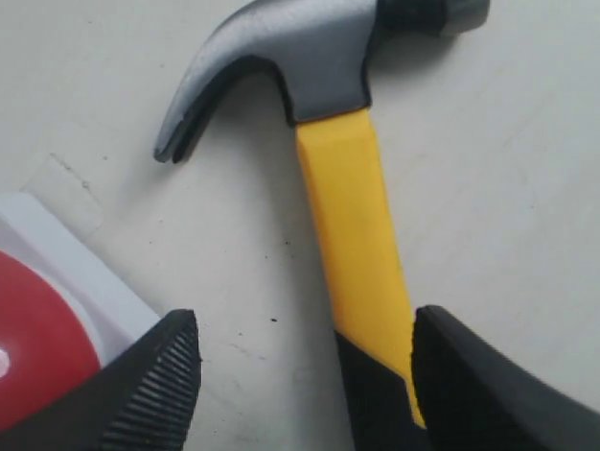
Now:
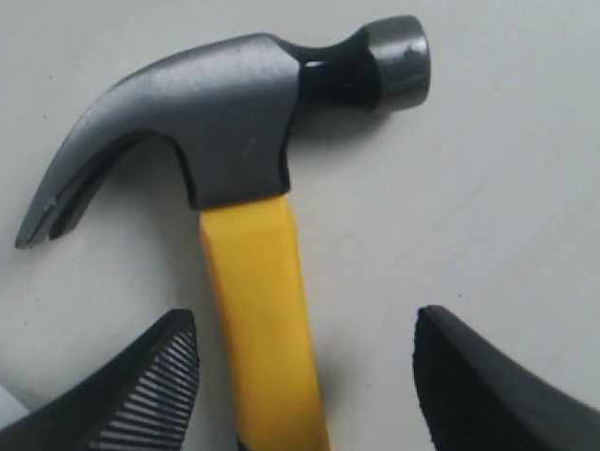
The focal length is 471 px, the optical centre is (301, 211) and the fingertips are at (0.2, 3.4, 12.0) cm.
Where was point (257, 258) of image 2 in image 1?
[346, 165]
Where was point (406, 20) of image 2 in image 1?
out of view
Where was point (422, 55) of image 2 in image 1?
out of view
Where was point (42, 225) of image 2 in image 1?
[174, 138]
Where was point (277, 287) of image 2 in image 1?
[364, 190]
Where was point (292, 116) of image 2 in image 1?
[372, 36]
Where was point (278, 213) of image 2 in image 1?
[362, 125]
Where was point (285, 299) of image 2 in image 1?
[372, 201]
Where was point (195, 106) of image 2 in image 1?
[290, 31]
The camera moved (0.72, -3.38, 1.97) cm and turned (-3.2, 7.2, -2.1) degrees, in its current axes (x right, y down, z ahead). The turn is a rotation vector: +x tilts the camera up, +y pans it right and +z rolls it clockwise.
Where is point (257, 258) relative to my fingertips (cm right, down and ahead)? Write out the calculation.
In image 1: (346, 165)
Lens distortion: small
With the camera's turn undone = (346, 165) rotated by (3.2, -7.2, 2.1) degrees = (289, 139)
Shift in y = 139 - 258 = -119 px
Pixels from centre = 139 - 211 = -72 px
Depth = (focal length * move down - pixels from centre * move ahead) / shift = (471 * (-3.38) - (-72) * 1.97) / (-119) = (-1591.98 - (-141.84)) / (-119) = -1450.14 / (-119) = 12.2 cm
Right of the camera = (x - centre x) * depth / focal length = (257 - 301) * 12.2 / 471 = -1.1 cm
Down from the camera = (y - centre y) * depth / focal length = (258 - 211) * 12.2 / 471 = 1.2 cm
From the fingertips = (right, down, depth) - fingertips = (-1.1, 1.2, 12.2) - (0.2, 3.4, 12.0) = (-1.3, -2.2, 0.2) cm
If I closed now, would that point be between the fingertips? no
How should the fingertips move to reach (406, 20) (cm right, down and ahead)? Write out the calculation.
In image 1: out of view, so can't triangulate
Depth ≈ 11.5 cm
Right of the camera = (x - centre x) * depth / focal length = (406 - 301) * 11.5 / 471 = 2.6 cm
Down from the camera = (y - centre y) * depth / focal length = (20 - 211) * 11.5 / 471 = -4.7 cm
From the fingertips = (right, down, depth) - fingertips = (2.6, -4.7, 11.5) - (0.2, 3.4, 12.0) = (2.4, -8.1, -0.5) cm
If I closed now, would that point be between the fingertips? no
